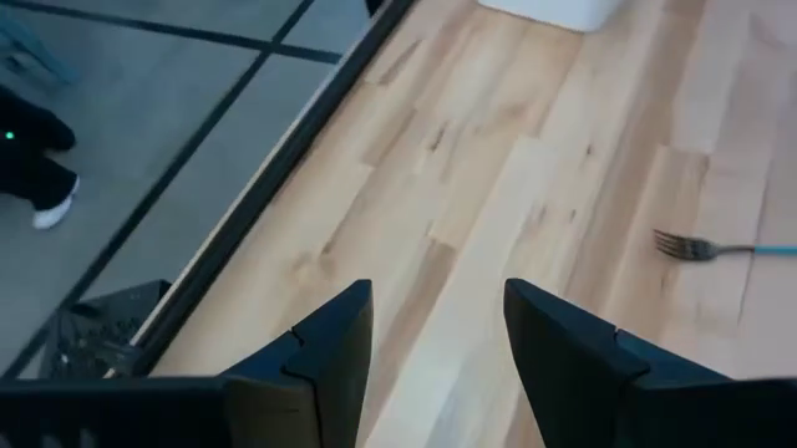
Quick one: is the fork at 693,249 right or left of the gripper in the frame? Right
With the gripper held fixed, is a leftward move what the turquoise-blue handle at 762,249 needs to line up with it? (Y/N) Y
